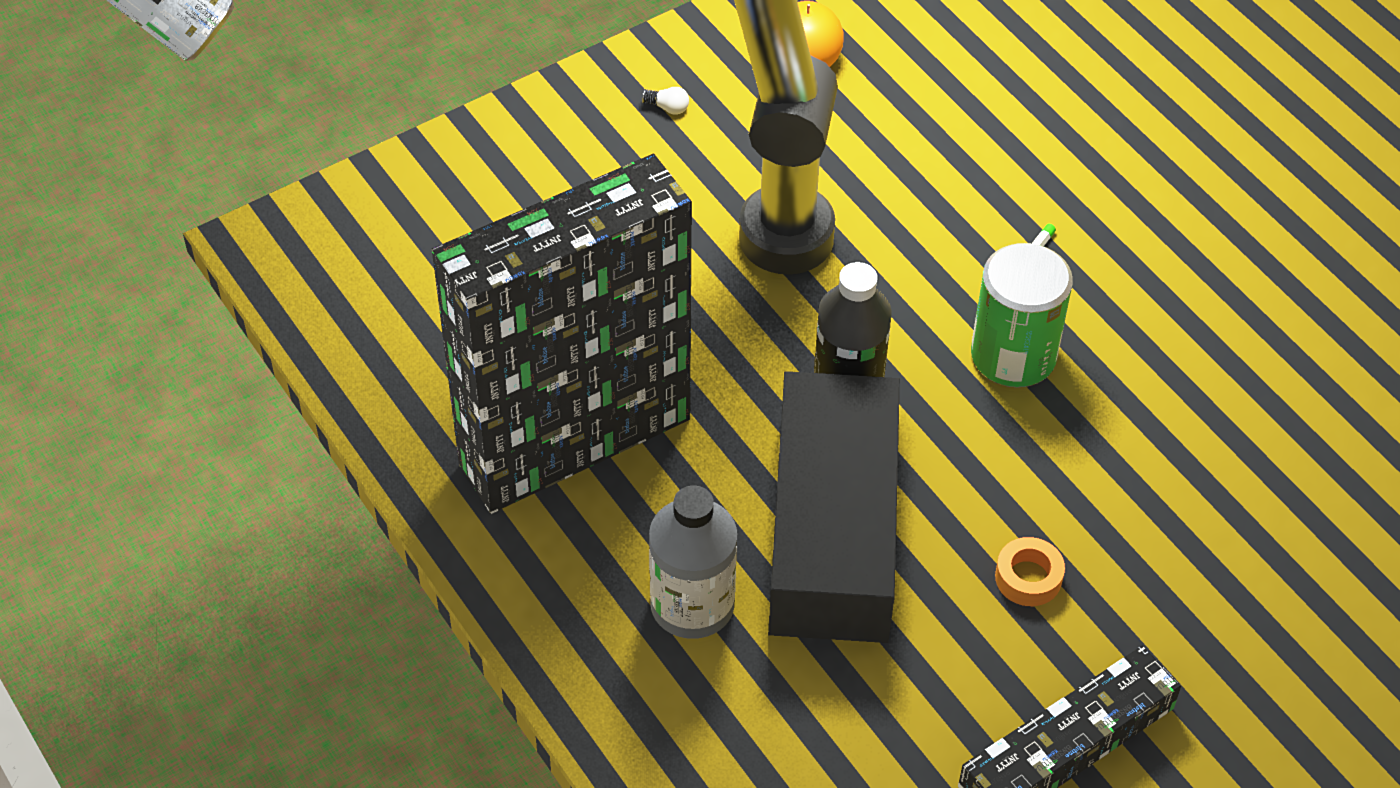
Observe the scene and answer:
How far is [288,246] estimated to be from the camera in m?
2.10

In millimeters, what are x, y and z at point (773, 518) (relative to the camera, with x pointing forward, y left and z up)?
(1932, -60, -102)

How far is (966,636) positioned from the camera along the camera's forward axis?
6.121 feet

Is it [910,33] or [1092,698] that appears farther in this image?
[910,33]

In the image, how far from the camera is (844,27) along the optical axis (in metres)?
2.28

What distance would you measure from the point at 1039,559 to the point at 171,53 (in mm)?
1892

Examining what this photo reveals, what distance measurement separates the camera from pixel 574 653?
185.3cm

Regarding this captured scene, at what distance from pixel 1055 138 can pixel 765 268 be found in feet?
1.04

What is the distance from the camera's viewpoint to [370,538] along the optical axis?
9.412 ft

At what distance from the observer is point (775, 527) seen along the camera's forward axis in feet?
6.05

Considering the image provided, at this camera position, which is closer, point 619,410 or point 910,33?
point 619,410

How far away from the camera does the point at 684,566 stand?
5.851 feet

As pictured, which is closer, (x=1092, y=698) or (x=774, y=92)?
(x=1092, y=698)

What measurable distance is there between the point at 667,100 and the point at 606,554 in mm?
491

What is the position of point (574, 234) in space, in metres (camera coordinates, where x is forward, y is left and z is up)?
(1.749, 0.093, 0.118)

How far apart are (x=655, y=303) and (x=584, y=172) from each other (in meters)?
0.35

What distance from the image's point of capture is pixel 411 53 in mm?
3369
